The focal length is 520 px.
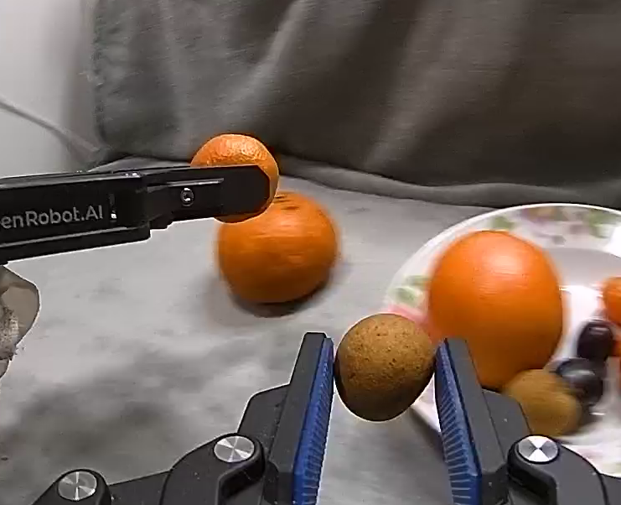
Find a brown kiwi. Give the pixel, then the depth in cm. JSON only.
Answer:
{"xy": [381, 366], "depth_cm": 11.7}

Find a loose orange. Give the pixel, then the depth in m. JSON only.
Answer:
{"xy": [276, 247], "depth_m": 0.282}

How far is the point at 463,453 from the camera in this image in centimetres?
7.9

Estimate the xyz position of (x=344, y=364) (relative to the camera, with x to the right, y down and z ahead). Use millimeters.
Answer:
(8, 27, 123)

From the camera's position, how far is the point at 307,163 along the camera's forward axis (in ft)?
1.422

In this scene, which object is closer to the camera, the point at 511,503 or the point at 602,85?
the point at 511,503

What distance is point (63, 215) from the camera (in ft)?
0.418

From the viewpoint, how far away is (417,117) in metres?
0.353

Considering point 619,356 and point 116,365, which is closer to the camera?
point 619,356

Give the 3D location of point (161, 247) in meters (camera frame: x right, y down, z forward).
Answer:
(-0.114, -0.003, 0.384)

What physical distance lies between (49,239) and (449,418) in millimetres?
108

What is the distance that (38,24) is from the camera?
1.457ft

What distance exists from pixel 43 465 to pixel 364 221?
261 mm

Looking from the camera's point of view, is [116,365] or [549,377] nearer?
[549,377]

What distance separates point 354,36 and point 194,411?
0.851 feet

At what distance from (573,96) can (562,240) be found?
92 millimetres

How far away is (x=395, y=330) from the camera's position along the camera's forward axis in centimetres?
12.2

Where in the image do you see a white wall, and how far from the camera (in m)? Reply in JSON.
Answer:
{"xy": [39, 40], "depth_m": 0.453}

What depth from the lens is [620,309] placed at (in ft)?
0.746

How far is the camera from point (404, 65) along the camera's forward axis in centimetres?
34.1
